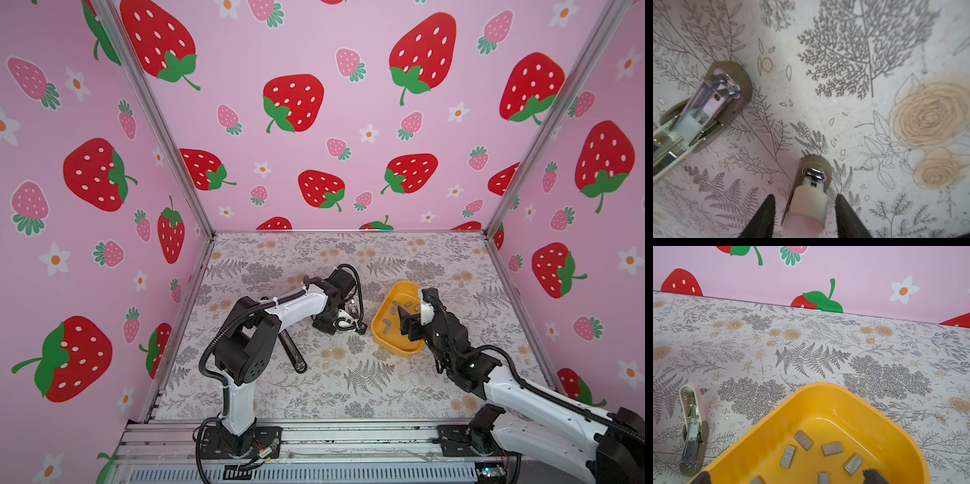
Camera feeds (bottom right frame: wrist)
Q: How far does the arm still need to advance before the fingertips are even with the yellow tray located at (x=897, y=443)?
A: Approx. 100 millimeters.
Q: Do we move right or left to line up with the yellow tray located at (x=897, y=443)?
A: Right.
